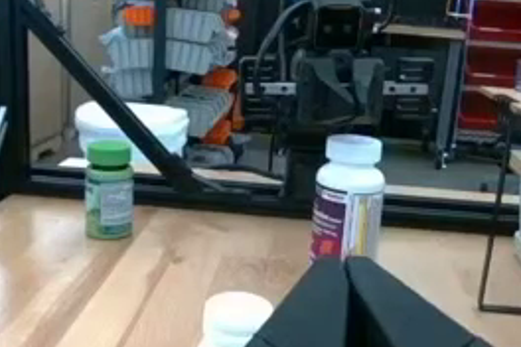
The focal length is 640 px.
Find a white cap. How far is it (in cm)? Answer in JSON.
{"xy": [348, 148], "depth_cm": 59.4}
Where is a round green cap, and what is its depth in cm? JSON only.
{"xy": [107, 150], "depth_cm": 64.7}
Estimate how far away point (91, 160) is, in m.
0.649
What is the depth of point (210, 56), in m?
2.942
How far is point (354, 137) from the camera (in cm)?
60.8
